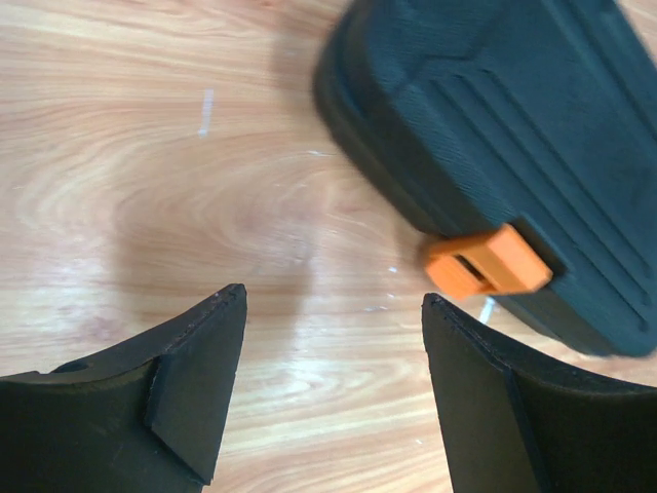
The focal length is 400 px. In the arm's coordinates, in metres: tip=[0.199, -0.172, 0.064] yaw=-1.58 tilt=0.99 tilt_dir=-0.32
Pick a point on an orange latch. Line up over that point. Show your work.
Orange latch: pixel (496, 262)
Spot straight below the gripper: (288, 291)
Offset right in the picture ≈ 0.082 m
Offset up in the picture ≈ 0.016 m
Picture right, in the arm's axes = (cos(yaw), sin(yaw)) = (cos(-1.58), sin(-1.58)) = (-0.009, -1.000)
Picture up, in the arm's axes = (-sin(yaw), cos(yaw)) = (1.000, -0.009)
Move = offset right × picture right + offset up × picture up = 0.082 × (-0.009, -1.000) + 0.016 × (1.000, -0.009) = (0.015, -0.082) m
Goal = tip + move = (0.199, -0.172) + (0.015, -0.082) = (0.214, -0.254) m
Distance to move = √(0.015² + (-0.082)²) = 0.083 m
Lined up already (within 0.02 m)? 0.083 ≥ 0.02, so no
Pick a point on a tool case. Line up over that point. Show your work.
Tool case: pixel (498, 117)
Spot straight below the gripper: (288, 291)
Offset right in the picture ≈ 0.064 m
Offset up in the picture ≈ 0.075 m
Picture right, in the arm's axes = (cos(yaw), sin(yaw)) = (cos(-1.58), sin(-1.58)) = (-0.009, -1.000)
Picture up, in the arm's axes = (-sin(yaw), cos(yaw)) = (1.000, -0.009)
Move = offset right × picture right + offset up × picture up = 0.064 × (-0.009, -1.000) + 0.075 × (1.000, -0.009) = (0.074, -0.065) m
Goal = tip + move = (0.199, -0.172) + (0.074, -0.065) = (0.273, -0.237) m
Distance to move = √(0.074² + (-0.065)²) = 0.098 m
Lined up already (within 0.02 m)? 0.098 ≥ 0.02, so no
